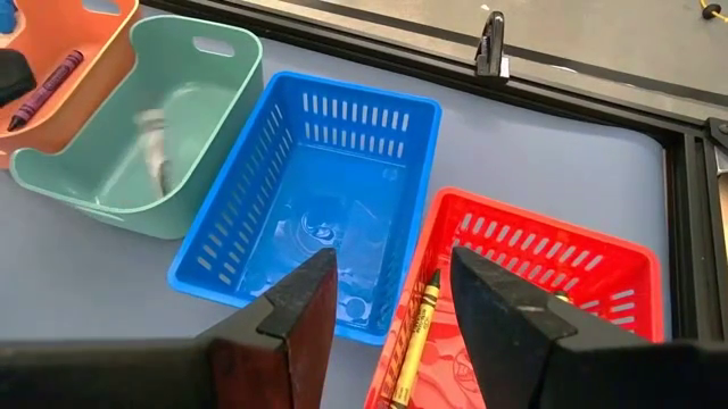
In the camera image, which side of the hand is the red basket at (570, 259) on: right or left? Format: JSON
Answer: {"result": "right"}
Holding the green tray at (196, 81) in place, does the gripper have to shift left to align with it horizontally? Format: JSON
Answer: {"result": true}
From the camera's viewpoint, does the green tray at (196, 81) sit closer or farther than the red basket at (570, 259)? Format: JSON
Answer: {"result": "farther"}
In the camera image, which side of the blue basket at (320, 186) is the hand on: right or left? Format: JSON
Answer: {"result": "right"}
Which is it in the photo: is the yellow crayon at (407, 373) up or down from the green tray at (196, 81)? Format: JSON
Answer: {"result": "down"}
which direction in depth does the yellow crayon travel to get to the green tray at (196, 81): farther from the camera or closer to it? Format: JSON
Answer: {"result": "farther"}
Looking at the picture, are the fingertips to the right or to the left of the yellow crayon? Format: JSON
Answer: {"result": "left"}
